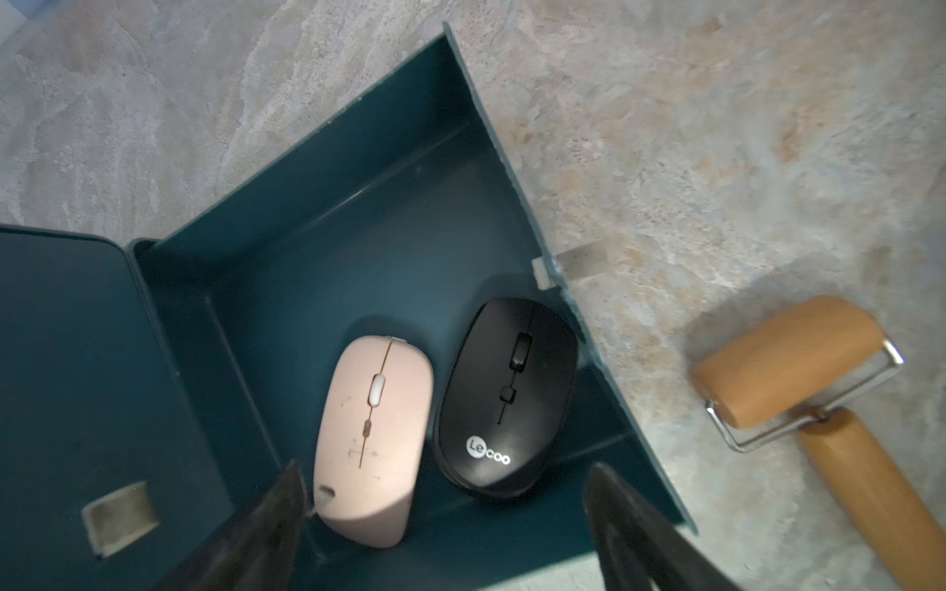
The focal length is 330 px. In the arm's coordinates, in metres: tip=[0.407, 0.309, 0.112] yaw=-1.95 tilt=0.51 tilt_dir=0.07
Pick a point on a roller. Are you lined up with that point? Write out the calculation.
Roller: at (806, 347)
Spot straight below the gripper: (487, 409)
Error right in the image ≈ 0.127 m
Error up in the image ≈ 0.032 m
Image right, in the arm's axes = (cos(yaw), sin(yaw)) = (cos(-1.95), sin(-1.95)) = (-0.370, -0.929)
Image up, in the arm's axes = (-sin(yaw), cos(yaw)) = (0.929, -0.370)
Move = error right · image right + error up · image up = 0.127 · (-0.370, -0.929) + 0.032 · (0.929, -0.370) = (-0.017, -0.130) m
Target = tip + move = (0.407, 0.309) + (-0.017, -0.130) = (0.390, 0.179) m
Distance to move = √((-0.017)² + (-0.130)²) = 0.131 m
Lined up (within 0.02 m)? 0.131 ≥ 0.02, so no
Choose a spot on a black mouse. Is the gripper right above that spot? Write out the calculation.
Black mouse: at (504, 407)
Spot straight below the gripper: (487, 409)
Error right in the image ≈ 0.008 m
Error up in the image ≈ 0.001 m
Image right, in the arm's axes = (cos(yaw), sin(yaw)) = (cos(-1.95), sin(-1.95)) = (-0.370, -0.929)
Image up, in the arm's axes = (-sin(yaw), cos(yaw)) = (0.929, -0.370)
Move = error right · image right + error up · image up = 0.008 · (-0.370, -0.929) + 0.001 · (0.929, -0.370) = (-0.002, -0.008) m
Target = tip + move = (0.407, 0.309) + (-0.002, -0.008) = (0.405, 0.301) m
Distance to move = √((-0.002)² + (-0.008)²) = 0.008 m
Lined up (within 0.02 m)? 0.008 < 0.02, so yes
